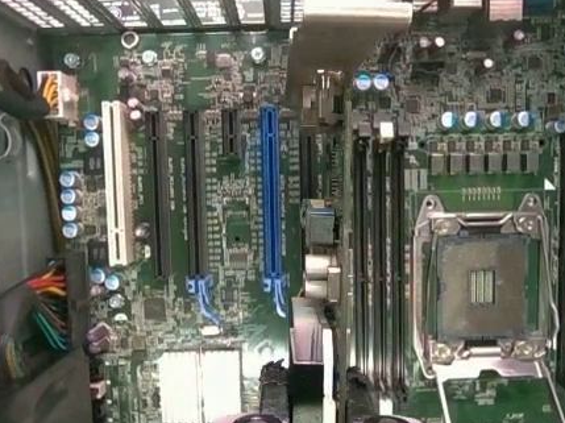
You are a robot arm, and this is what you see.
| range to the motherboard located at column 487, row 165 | 28.0 cm |
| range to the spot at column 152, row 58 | 27.9 cm |
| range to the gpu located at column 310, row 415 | 12.7 cm |
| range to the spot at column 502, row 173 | 28.3 cm |
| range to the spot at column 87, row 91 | 28.2 cm |
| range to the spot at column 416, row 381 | 28.9 cm |
